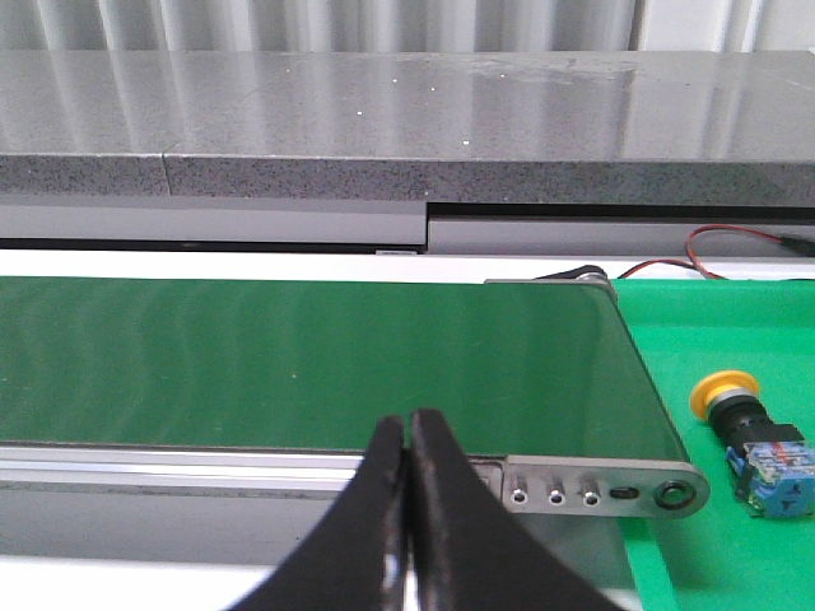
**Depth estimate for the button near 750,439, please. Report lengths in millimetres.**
323 millimetres

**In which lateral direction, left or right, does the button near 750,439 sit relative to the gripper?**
right

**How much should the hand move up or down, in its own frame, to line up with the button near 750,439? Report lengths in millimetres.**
down by 114 millimetres

